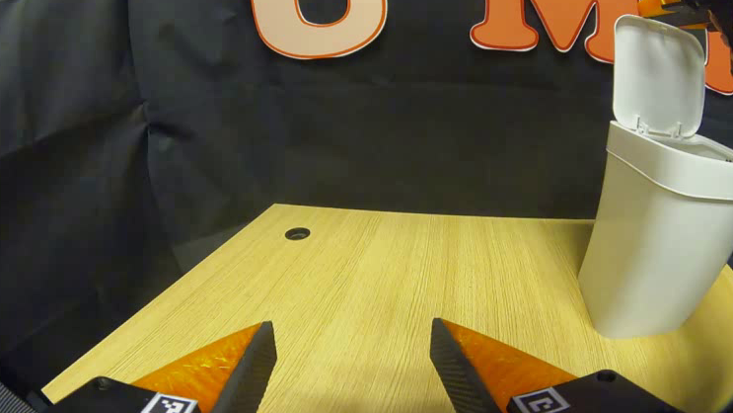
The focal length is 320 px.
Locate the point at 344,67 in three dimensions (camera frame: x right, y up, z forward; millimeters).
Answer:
(-36, 275, 504)

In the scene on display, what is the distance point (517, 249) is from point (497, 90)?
0.33 m

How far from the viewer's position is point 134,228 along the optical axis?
0.53 m

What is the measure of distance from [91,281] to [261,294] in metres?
0.39

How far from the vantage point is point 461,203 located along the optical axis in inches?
24.46

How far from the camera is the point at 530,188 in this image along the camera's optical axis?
1.847ft

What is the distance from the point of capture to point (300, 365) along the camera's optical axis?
0.35 metres

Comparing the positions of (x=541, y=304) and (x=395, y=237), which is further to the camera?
(x=395, y=237)

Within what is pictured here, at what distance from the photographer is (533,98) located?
466mm

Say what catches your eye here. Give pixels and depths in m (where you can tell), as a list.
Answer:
- bin [664, 244]
- wooden worktop [357, 293]: 0.481 m

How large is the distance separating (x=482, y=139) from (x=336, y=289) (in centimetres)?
38.7

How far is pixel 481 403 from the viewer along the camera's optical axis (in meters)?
0.08

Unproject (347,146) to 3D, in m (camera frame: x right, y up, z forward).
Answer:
(-0.036, 0.131, 0.599)

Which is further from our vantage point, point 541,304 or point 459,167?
point 459,167

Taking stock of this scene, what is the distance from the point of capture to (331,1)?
0.42m

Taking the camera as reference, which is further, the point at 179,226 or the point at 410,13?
the point at 179,226

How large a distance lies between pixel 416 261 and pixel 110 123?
63.8cm

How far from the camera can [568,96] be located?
0.45 metres
